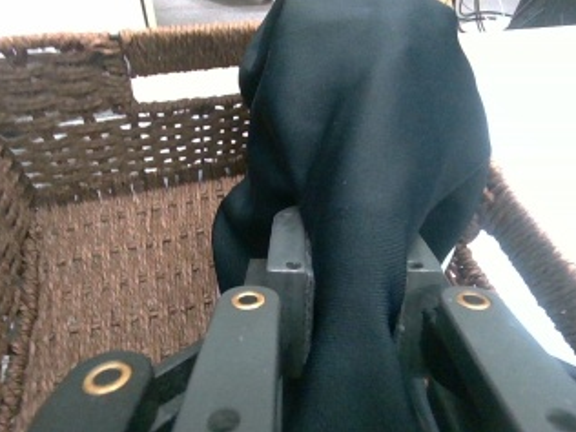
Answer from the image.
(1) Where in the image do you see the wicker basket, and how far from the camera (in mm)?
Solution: (77, 179), 283 millimetres
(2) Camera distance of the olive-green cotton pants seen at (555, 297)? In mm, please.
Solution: Not visible.
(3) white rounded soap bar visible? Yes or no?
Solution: No.
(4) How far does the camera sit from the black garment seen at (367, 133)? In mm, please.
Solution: 90 millimetres.
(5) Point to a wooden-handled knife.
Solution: Not in the image.
